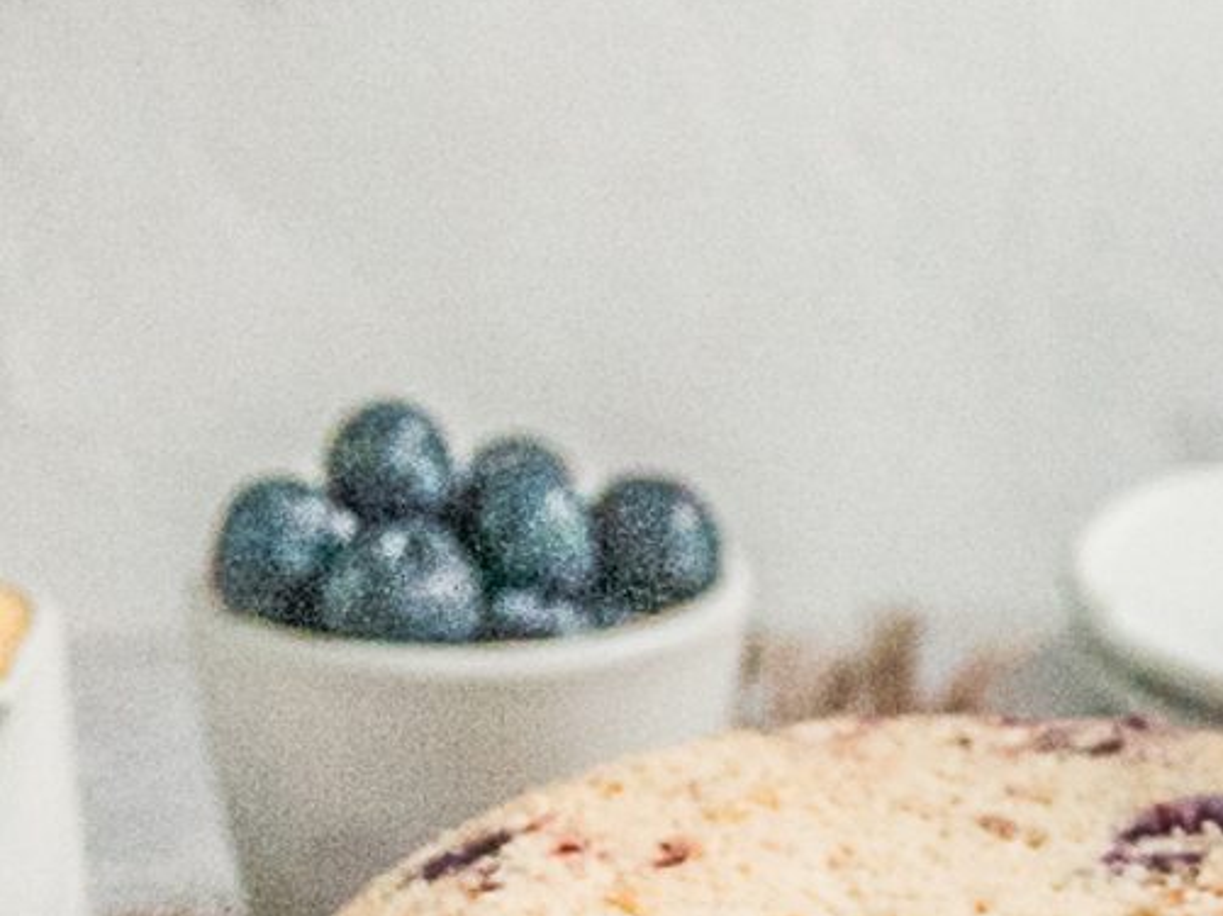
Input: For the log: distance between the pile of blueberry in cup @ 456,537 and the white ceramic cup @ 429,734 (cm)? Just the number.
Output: 3.2
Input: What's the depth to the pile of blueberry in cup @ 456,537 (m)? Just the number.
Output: 0.751
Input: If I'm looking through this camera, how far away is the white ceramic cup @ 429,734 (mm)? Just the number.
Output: 735
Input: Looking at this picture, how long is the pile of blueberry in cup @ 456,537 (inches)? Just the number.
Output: 2.7
